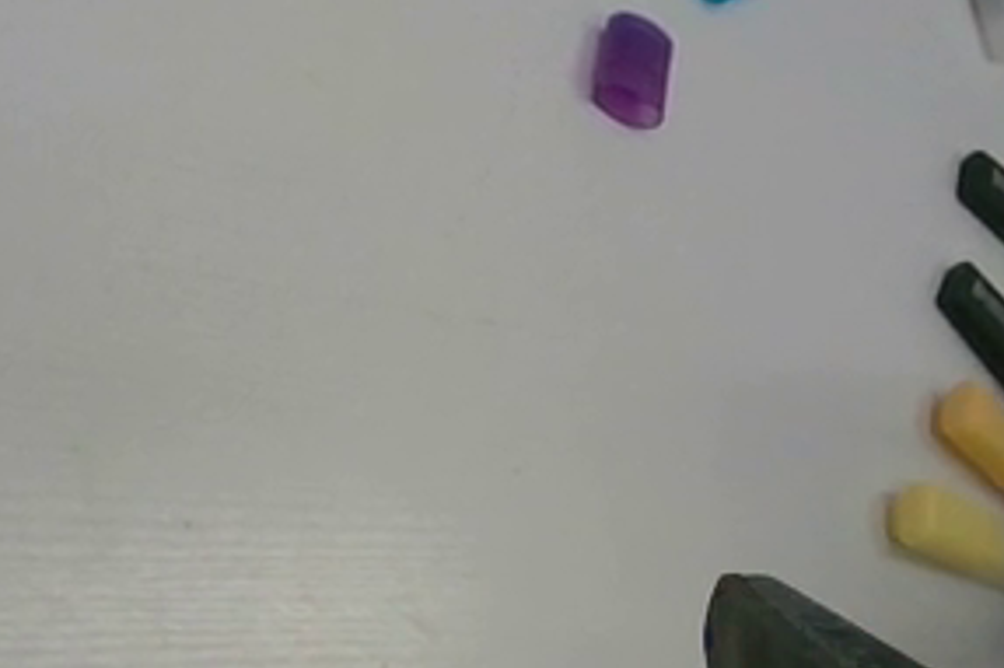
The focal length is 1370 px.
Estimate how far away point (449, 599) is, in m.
0.37
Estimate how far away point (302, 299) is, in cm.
36.4
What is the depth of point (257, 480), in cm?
34.5
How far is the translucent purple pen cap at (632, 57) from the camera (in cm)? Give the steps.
Real size ≈ 3.4 cm
Edge pixels: (626, 123), (636, 19)
Size in pixels = sqrt((636 - 626)^2 + (123 - 19)^2) = 104 px
Depth = focal length * real size / size in pixels = 1370 * 3.4 / 104 = 44.8 cm
